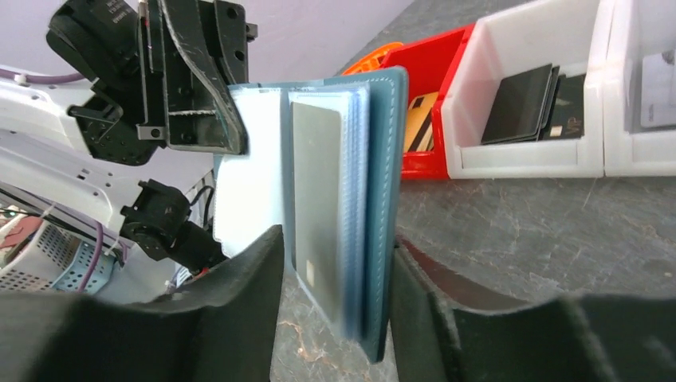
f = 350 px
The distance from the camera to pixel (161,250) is 47 cm.
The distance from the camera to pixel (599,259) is 24 cm.
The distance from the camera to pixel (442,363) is 6 cm.
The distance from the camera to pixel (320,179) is 13 cm.
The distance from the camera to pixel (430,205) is 36 cm.
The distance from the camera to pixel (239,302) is 8 cm.
